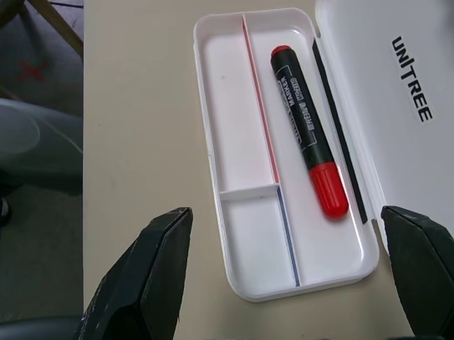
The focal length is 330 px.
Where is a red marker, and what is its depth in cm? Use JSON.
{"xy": [305, 123], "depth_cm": 20.6}
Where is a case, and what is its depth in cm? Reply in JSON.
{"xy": [422, 100], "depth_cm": 16.8}
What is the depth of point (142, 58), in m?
0.23
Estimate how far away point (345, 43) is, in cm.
21.7
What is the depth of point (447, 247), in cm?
8.8
